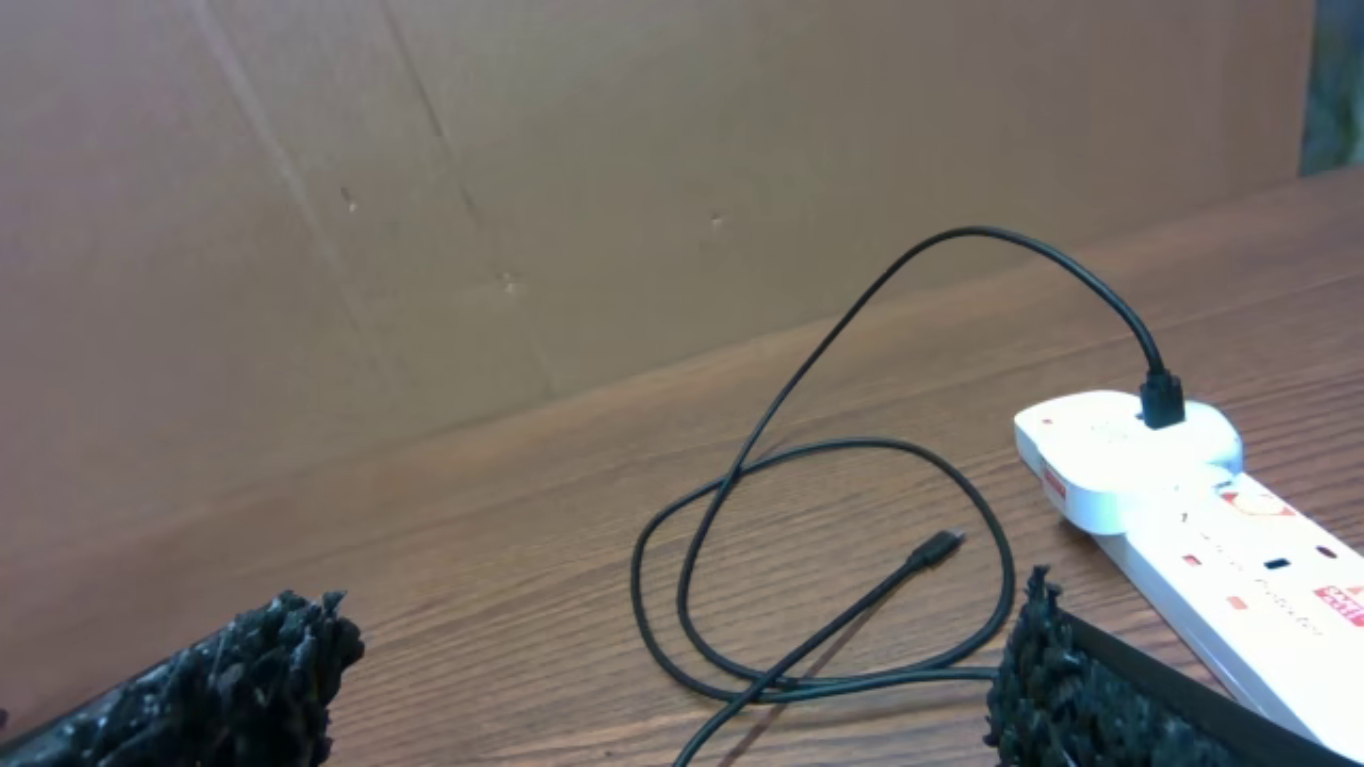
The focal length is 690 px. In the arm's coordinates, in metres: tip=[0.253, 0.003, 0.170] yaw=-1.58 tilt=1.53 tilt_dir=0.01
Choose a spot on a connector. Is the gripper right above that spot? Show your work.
Connector: at (1162, 390)
Where the gripper would land: below the image
Gap right in the image ≈ 0.168 m
Gap up in the image ≈ 0.178 m
Image right, in the arm's axes = (cos(yaw), sin(yaw)) = (cos(-1.58), sin(-1.58)) = (-0.009, -1.000)
Image up, in the arm's axes = (-sin(yaw), cos(yaw)) = (1.000, -0.009)
Move = gap right × image right + gap up × image up = 0.168 × (-0.009, -1.000) + 0.178 × (1.000, -0.009) = (0.176, -0.170) m
Target = tip + move = (0.253, 0.003) + (0.176, -0.170) = (0.429, -0.167) m
Length of the move = √(0.176² + (-0.170)²) = 0.245 m
Lined up (within 0.02 m)? 0.245 ≥ 0.02, so no
